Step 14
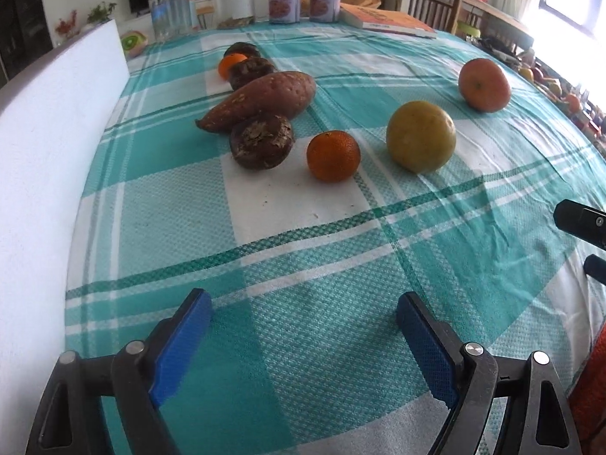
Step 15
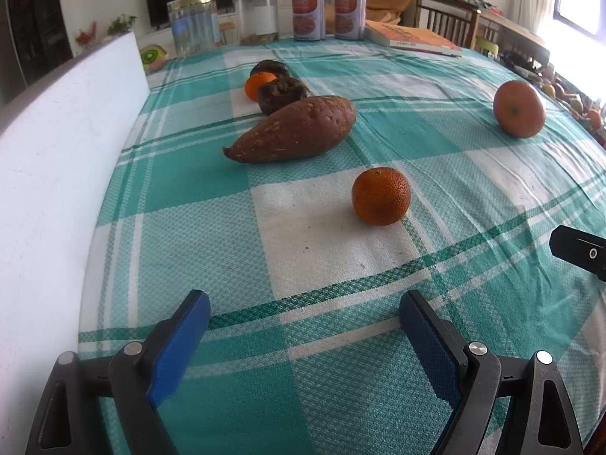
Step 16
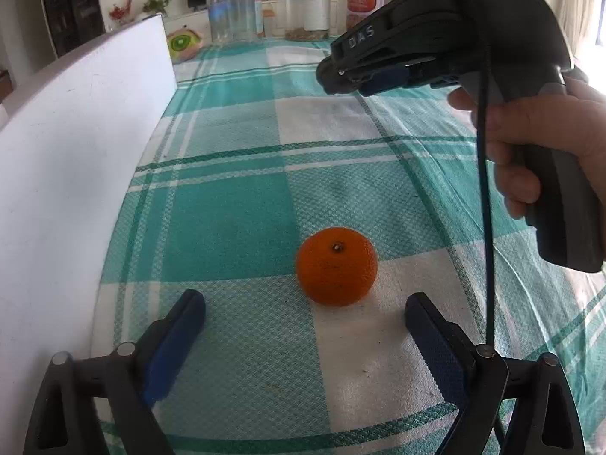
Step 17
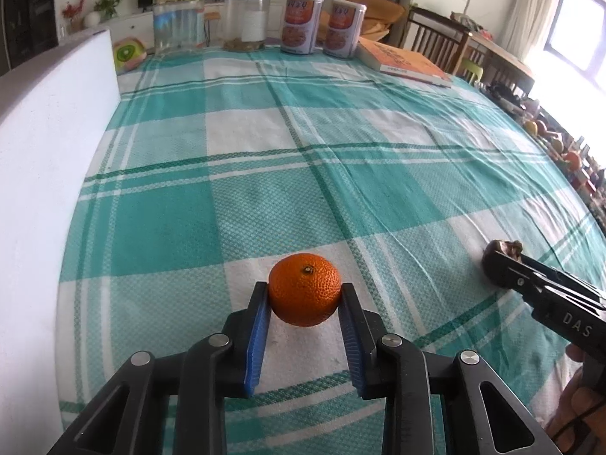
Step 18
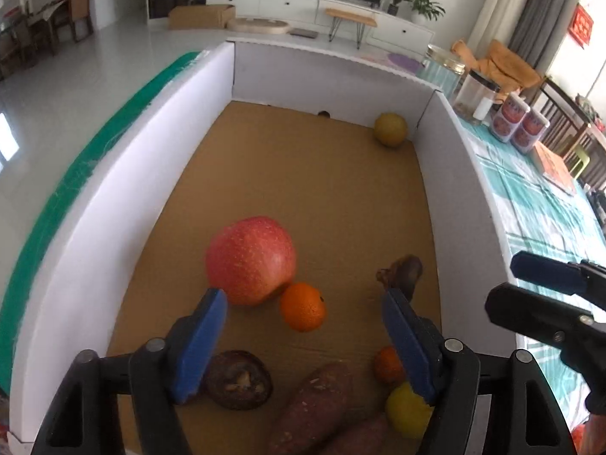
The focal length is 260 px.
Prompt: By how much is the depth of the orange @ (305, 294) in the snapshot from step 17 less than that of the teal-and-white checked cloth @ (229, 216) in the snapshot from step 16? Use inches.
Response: 1.7 inches

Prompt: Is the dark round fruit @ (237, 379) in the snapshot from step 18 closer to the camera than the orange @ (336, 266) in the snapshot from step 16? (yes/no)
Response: no

